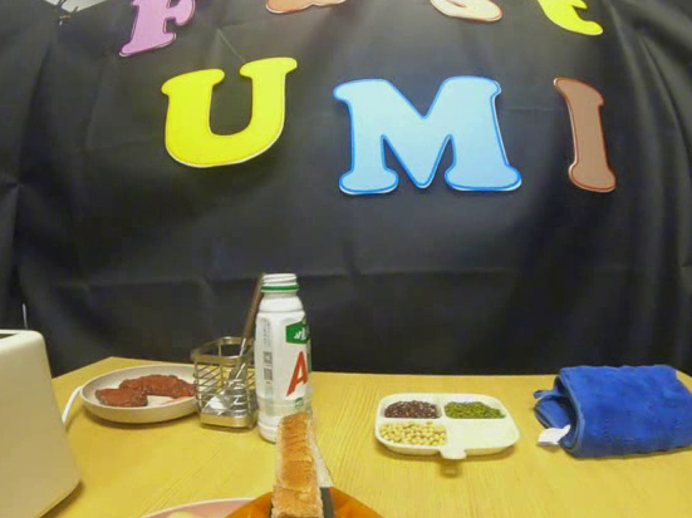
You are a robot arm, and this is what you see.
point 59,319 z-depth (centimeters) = 85.2
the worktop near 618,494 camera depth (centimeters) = 25.9
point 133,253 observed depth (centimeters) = 83.6
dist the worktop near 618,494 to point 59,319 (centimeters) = 115.9
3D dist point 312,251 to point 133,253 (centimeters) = 40.8
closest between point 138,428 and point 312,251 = point 138,428
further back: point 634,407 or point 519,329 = point 519,329
